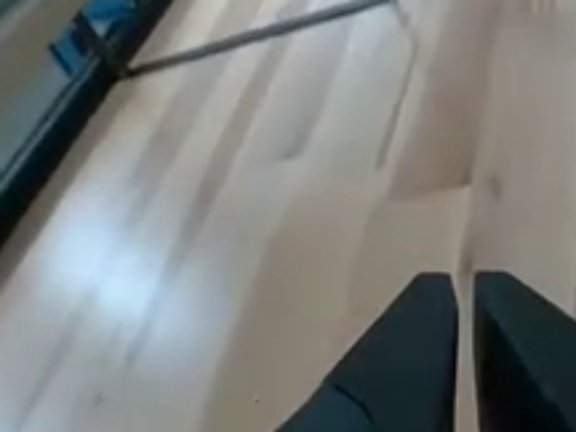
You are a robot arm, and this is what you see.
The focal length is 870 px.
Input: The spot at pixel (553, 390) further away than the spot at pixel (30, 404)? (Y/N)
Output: N.
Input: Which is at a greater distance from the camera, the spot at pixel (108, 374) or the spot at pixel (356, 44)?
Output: The spot at pixel (356, 44).
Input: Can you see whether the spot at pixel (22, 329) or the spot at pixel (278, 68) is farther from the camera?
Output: The spot at pixel (278, 68).
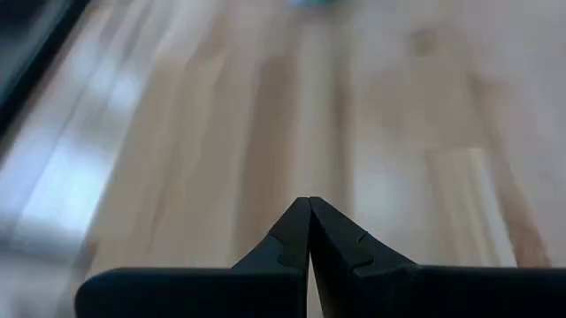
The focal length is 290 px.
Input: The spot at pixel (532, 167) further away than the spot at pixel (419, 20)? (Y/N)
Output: N.
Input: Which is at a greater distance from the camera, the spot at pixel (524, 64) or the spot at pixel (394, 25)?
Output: The spot at pixel (394, 25).
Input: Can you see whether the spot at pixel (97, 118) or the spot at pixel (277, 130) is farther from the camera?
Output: The spot at pixel (97, 118).
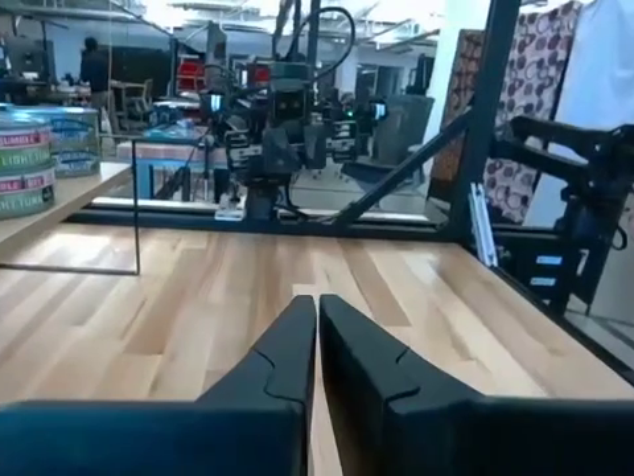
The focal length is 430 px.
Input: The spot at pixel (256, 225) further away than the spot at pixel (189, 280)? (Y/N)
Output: Y.
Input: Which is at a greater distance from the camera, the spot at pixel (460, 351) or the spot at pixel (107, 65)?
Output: The spot at pixel (107, 65).
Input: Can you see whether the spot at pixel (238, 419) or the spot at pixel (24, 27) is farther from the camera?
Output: The spot at pixel (24, 27).
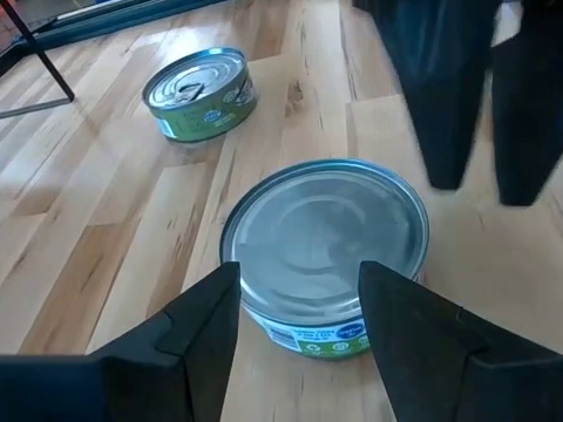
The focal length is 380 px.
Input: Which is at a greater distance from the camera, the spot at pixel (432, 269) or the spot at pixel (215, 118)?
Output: The spot at pixel (215, 118).
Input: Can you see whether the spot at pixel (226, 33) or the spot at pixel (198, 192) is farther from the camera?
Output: The spot at pixel (226, 33).
